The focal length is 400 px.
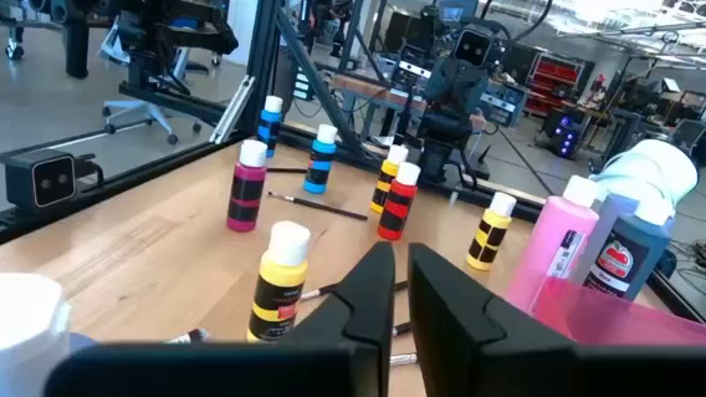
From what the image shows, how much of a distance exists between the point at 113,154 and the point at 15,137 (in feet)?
1.681

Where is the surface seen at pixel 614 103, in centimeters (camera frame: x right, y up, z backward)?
(326.0, 117.6, -486.7)

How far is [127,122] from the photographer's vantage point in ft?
9.943

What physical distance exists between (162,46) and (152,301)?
25.05 inches

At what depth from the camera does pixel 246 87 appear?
74.2cm

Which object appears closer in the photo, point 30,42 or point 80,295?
point 80,295

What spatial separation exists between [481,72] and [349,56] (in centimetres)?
176.7

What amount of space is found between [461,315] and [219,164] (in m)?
0.600

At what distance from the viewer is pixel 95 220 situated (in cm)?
40.9

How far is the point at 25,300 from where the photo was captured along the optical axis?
12.9cm

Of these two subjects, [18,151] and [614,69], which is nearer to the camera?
[18,151]

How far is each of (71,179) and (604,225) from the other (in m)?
0.604

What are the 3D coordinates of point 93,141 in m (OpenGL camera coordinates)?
(-1.655, 0.366, -2.609)

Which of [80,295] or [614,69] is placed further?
[614,69]

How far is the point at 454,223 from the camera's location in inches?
25.08

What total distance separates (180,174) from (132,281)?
239 millimetres

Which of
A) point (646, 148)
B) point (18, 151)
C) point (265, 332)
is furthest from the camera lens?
point (18, 151)

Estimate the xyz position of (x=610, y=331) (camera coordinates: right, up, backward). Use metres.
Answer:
(0.251, -0.130, -0.384)

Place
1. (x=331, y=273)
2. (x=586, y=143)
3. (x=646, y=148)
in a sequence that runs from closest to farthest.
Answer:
1. (x=331, y=273)
2. (x=646, y=148)
3. (x=586, y=143)

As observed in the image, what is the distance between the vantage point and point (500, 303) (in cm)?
7.0

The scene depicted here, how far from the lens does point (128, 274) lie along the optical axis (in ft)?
1.151

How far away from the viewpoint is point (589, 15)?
4.618 m

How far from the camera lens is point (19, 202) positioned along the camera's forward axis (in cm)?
37.6
